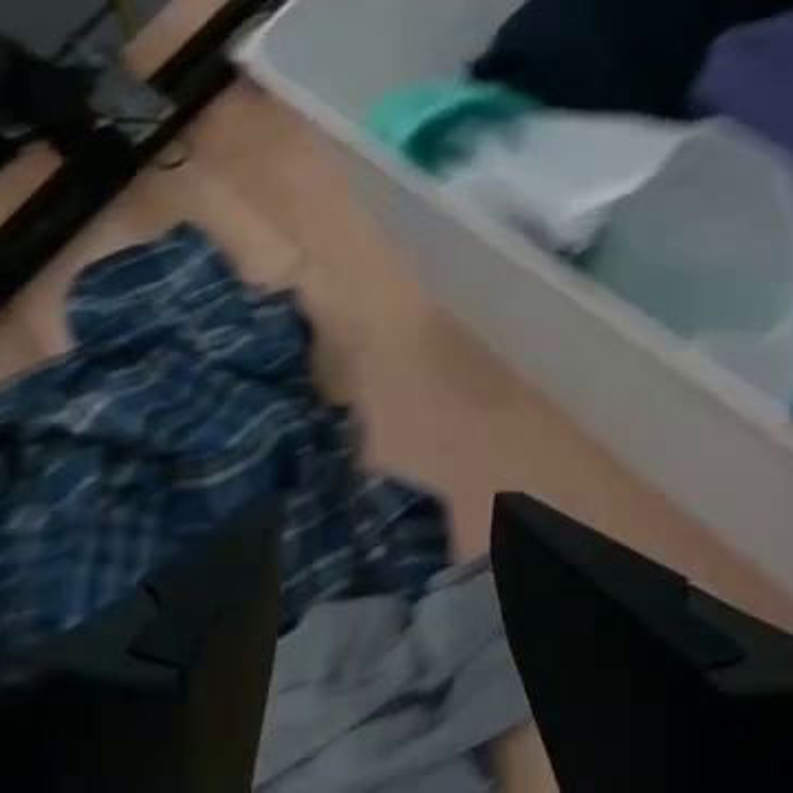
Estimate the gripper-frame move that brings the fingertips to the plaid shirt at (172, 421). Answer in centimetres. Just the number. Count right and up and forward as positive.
(-10.1, -11.0, 30.8)
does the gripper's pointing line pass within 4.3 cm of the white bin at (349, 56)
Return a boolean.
false
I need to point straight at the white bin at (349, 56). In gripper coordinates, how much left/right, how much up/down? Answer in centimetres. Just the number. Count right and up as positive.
(0.3, 9.0)
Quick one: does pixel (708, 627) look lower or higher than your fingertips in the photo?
lower
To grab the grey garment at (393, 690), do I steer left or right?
right
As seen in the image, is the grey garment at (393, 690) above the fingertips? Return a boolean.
false
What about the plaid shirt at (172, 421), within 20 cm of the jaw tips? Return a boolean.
false
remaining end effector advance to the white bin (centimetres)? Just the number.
28.4
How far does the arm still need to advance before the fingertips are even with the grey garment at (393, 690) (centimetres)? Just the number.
18.0
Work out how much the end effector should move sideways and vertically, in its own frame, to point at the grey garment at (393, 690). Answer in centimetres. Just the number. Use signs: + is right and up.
(2.5, -19.9)
